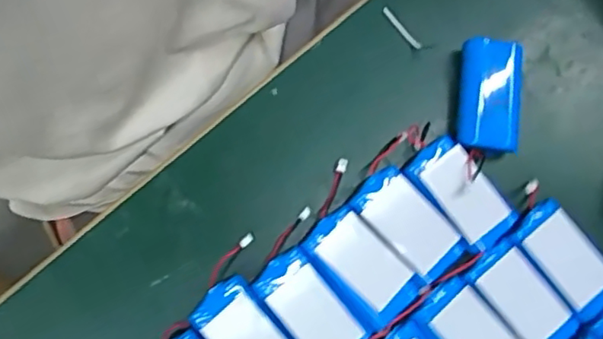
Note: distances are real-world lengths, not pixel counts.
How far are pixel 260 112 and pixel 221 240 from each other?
0.266 feet

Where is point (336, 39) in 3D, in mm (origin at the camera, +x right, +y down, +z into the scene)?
(22, -82, 374)

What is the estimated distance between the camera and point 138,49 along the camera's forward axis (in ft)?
1.268

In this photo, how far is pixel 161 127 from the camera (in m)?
0.467

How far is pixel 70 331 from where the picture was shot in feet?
1.097

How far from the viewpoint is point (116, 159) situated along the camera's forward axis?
46.3 cm

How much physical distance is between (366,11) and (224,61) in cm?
14.4

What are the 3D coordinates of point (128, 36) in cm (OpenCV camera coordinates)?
(-10.7, -8.3, 36.6)

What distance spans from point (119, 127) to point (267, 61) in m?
0.137

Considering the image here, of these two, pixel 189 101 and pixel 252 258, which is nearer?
pixel 252 258

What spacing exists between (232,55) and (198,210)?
0.173m

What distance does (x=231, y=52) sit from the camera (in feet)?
1.570

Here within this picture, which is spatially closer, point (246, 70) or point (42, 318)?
point (42, 318)

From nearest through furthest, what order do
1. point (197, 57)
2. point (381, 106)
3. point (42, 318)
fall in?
point (42, 318)
point (381, 106)
point (197, 57)

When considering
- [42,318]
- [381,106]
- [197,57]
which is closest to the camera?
[42,318]

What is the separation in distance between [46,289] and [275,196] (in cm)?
14.1

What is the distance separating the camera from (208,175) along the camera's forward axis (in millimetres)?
355

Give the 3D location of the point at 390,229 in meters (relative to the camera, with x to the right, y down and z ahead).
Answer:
(0.051, 0.035, 0.340)

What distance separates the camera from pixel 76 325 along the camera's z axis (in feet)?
1.100

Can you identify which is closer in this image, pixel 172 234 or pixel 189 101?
pixel 172 234

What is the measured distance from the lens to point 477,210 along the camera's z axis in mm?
342

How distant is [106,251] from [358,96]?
17.8cm

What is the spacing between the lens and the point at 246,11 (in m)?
0.423
